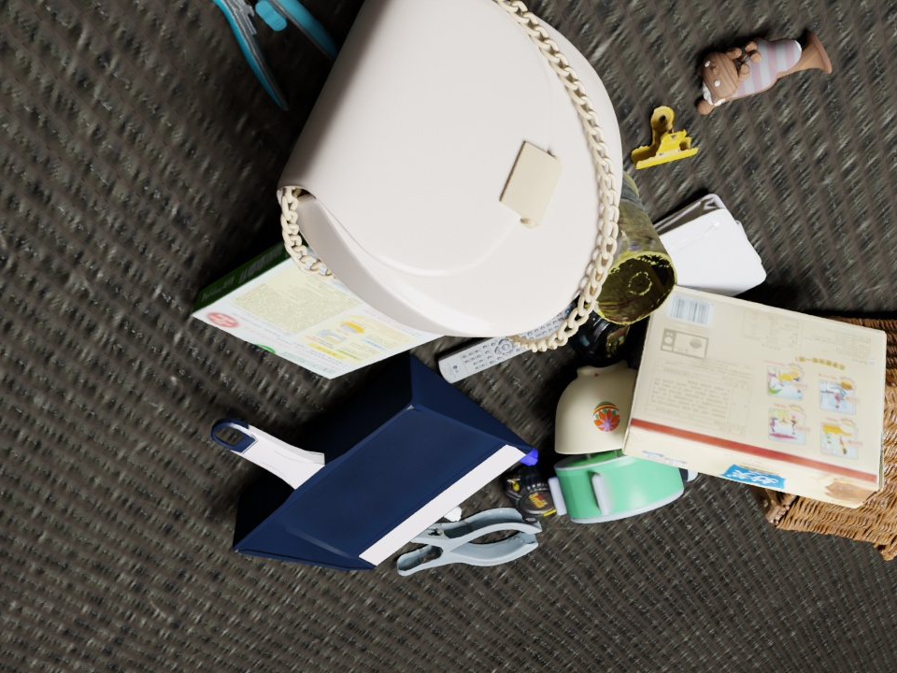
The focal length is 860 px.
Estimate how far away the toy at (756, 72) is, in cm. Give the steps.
Opposite edges: (696, 102), (829, 58)
True size ≈ 10.6 cm
Size in pixels = √((829 - 696)² + (102 - 58)²) = 140 px
Depth = focal length · true size / size in pixels = 860 · 10.6 / 140 = 65.1 cm
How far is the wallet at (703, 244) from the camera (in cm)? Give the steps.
Opposite edges: (686, 206), (736, 295)
True size ≈ 9.2 cm
Size in pixels = √((736 - 686)² + (295 - 206)²) = 102 px
Depth = focal length · true size / size in pixels = 860 · 9.2 / 102 = 77.6 cm
